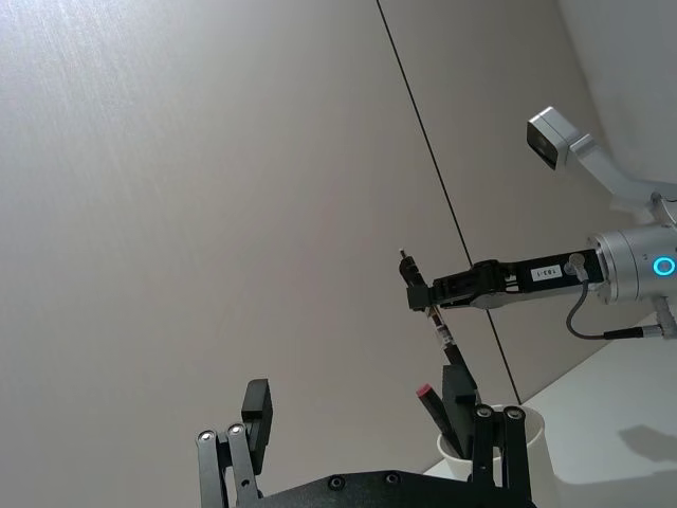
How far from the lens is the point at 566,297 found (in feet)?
2.23

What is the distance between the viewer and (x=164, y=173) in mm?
447

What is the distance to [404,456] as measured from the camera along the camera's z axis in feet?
1.69

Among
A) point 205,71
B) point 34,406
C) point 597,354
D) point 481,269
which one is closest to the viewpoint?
point 481,269

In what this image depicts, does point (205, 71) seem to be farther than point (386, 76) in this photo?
No

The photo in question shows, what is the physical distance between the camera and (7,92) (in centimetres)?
39.7

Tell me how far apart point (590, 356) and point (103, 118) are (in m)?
0.77

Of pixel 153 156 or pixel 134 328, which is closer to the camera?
pixel 134 328

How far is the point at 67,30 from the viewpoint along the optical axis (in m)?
0.42

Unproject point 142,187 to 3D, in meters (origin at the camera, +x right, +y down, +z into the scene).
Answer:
(-0.208, -0.063, 0.435)

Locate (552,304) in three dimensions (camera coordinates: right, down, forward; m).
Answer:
(0.340, 0.091, 0.664)

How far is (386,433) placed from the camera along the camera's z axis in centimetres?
51.1

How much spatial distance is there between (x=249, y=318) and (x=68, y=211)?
20.9 cm

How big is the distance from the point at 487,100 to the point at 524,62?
0.13 metres

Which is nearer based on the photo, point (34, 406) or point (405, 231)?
point (34, 406)

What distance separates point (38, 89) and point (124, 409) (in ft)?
1.07

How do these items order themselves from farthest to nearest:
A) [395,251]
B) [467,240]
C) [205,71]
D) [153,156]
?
[467,240], [395,251], [205,71], [153,156]

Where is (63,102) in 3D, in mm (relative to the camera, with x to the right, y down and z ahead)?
(-278, -147, 416)

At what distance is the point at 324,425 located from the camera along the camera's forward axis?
1.575 ft

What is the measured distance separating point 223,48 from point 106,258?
10.95 inches

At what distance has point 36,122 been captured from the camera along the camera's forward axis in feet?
1.32

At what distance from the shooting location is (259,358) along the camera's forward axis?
18.16 inches

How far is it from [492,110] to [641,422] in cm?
47.6
